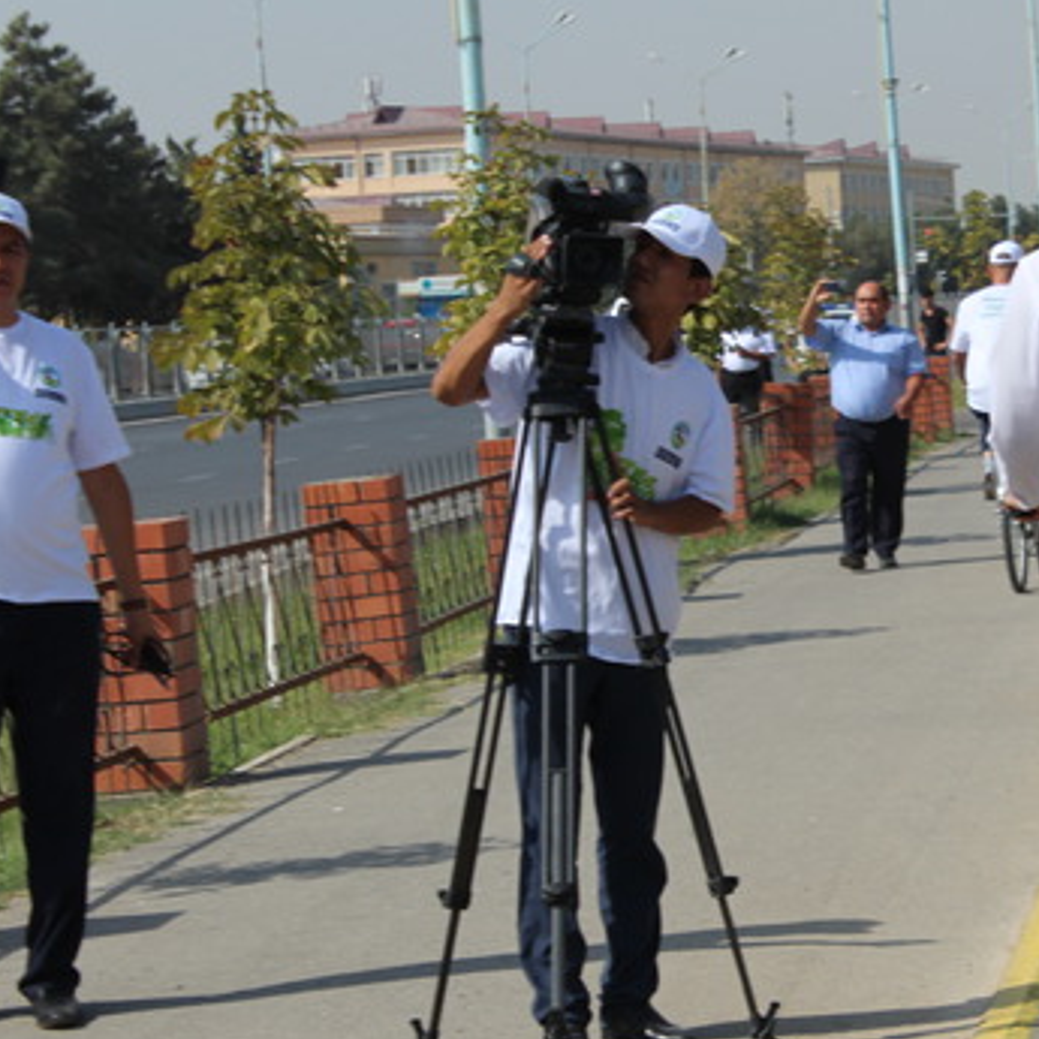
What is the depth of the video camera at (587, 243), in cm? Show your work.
Endpoints: (606, 166), (606, 299)
True size: about 29.1 cm
Size in pixels = 299 - 166 = 133 px
Focal length: about 2890 px
Distance = focal length * true size / size in pixels = 2890 * 29.1 / 133 = 632.3 cm
